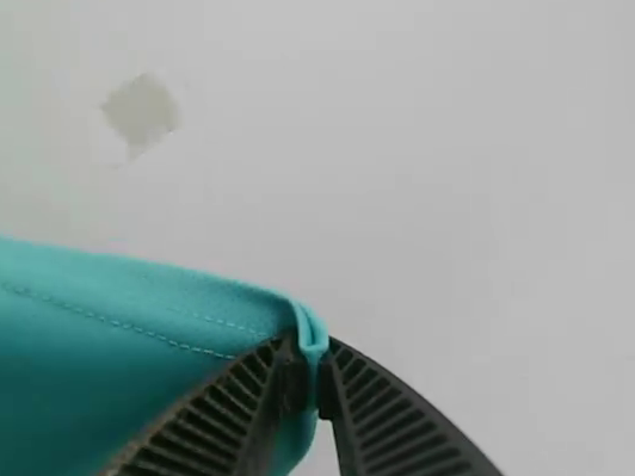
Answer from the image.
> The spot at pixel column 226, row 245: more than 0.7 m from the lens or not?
No
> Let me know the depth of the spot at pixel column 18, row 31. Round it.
The spot at pixel column 18, row 31 sits about 0.49 m away.
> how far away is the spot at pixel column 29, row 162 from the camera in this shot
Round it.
The spot at pixel column 29, row 162 sits about 0.53 m away.
